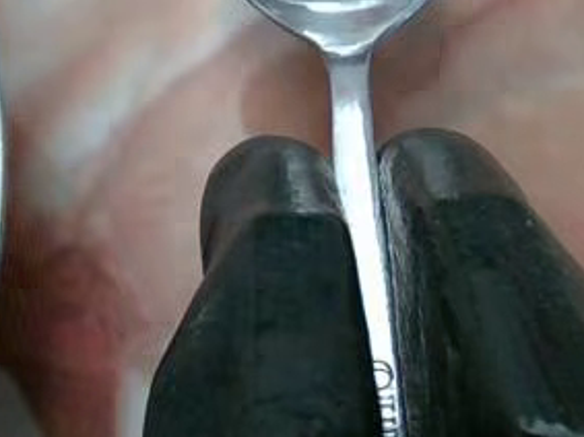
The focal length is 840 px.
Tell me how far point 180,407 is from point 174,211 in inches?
2.48

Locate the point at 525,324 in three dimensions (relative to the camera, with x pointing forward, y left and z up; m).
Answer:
(0.062, -0.017, -0.008)

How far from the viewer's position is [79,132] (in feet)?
0.44

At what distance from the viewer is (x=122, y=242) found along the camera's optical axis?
0.397 feet

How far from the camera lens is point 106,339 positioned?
0.11 m

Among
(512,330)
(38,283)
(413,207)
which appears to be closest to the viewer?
(512,330)

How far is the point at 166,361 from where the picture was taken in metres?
0.07

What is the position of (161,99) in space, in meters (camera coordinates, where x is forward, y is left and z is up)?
(0.135, 0.021, 0.019)

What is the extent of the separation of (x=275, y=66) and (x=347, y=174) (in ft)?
0.10

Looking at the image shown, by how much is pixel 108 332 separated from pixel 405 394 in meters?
0.04

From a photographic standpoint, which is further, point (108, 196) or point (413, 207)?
point (108, 196)

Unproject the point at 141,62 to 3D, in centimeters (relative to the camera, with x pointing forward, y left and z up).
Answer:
(14.0, 2.6, 2.6)

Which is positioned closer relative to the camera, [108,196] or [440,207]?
[440,207]

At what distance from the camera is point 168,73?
13.8cm

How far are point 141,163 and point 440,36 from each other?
0.05m

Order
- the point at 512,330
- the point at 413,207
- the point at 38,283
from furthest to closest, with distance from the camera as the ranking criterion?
1. the point at 38,283
2. the point at 413,207
3. the point at 512,330

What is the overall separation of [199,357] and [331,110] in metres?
0.07

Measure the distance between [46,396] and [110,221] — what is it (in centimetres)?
2.7

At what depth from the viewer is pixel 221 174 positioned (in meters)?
0.10

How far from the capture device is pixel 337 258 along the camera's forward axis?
0.07m

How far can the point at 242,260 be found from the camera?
0.235 feet

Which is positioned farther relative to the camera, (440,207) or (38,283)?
(38,283)

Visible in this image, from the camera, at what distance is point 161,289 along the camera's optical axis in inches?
4.57
